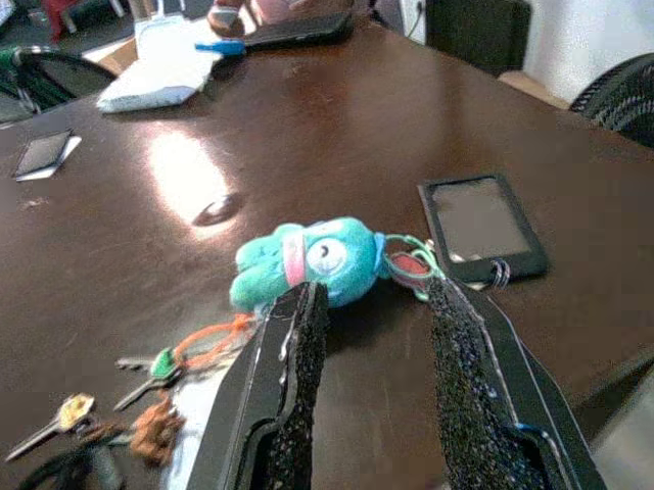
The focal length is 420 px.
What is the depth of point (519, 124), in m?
0.354
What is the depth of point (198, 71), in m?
0.548
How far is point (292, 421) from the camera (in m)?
0.070
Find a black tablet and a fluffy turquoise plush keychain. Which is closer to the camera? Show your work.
Black tablet: pixel (486, 242), depth ~ 26.0 cm
Fluffy turquoise plush keychain: pixel (337, 252), depth ~ 23.4 cm
Compare the depths: 23.4 < 26.0
Answer: fluffy turquoise plush keychain
